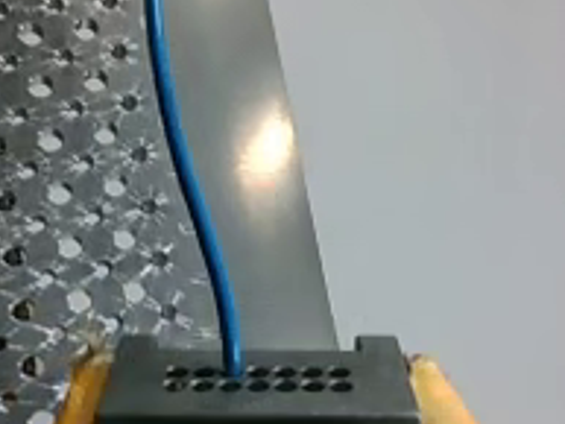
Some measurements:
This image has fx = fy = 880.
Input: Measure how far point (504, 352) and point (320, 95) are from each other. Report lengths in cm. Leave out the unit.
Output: 37.7
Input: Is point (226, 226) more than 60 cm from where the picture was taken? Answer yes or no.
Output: no
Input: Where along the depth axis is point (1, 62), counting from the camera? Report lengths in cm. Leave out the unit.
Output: 32.1
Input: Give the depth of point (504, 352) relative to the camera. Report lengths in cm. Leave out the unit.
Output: 105.8
